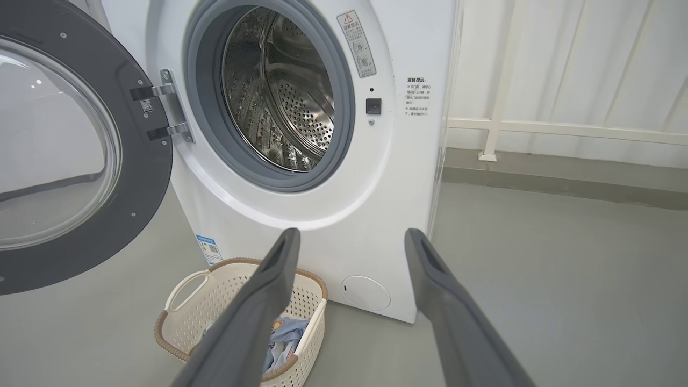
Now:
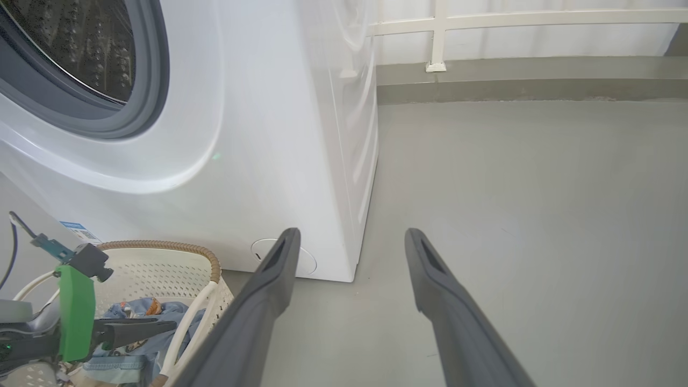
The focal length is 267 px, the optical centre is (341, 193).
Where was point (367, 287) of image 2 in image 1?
[424, 331]
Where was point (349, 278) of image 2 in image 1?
[412, 320]
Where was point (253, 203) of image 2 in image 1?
[361, 248]
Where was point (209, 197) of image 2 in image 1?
[331, 239]
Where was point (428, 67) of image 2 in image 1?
[480, 156]
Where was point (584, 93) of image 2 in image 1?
[622, 197]
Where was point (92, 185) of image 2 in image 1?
[246, 215]
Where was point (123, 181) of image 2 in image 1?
[268, 217]
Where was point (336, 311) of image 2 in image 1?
[399, 344]
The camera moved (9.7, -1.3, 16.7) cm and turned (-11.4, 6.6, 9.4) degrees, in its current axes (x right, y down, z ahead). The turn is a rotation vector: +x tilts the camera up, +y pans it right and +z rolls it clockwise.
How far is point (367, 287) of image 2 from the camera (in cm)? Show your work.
Match in image 1: (424, 331)
Lens distortion: small
Corrected for the turn = (424, 331) rotated by (11.4, -6.6, -9.4) degrees = (402, 255)
Disparity in x = 402 - 367 = 35 px
Pixels from centre = 402 - 341 = 61 px
Depth = (focal length · move right - pixels from centre · move ahead) / disparity = (267 · 9.7 - 61 · 16.7) / 35 = (2589.9 - 1018.7) / 35 = 1571.2 / 35 = 44.9 cm
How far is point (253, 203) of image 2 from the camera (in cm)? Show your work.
Match in image 1: (361, 248)
Lens distortion: small
Corrected for the turn = (361, 248) rotated by (11.4, -6.6, -9.4) degrees = (334, 193)
Disparity in x = 334 - 253 = 81 px
Pixels from centre = 334 - 341 = -7 px
Depth = (focal length · move right - pixels from centre · move ahead) / disparity = (267 · 9.7 - (-7) · 16.7) / 81 = (2589.9 - (-116.9)) / 81 = 2706.8 / 81 = 33.4 cm
